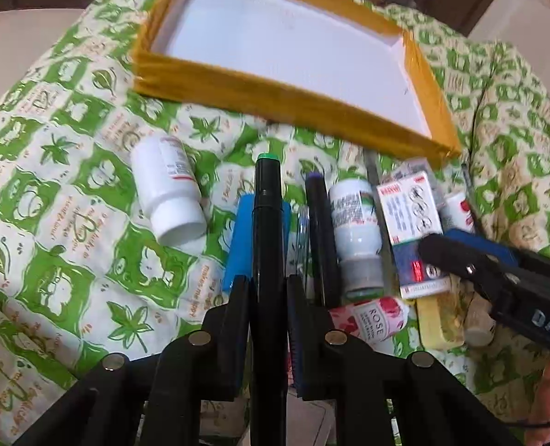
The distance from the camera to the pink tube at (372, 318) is 157 mm.
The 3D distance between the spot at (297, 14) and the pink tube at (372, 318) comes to 353 mm.
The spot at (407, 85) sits 320 mm from the camera.
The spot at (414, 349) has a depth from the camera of 172 mm.
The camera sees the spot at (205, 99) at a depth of 189 mm.
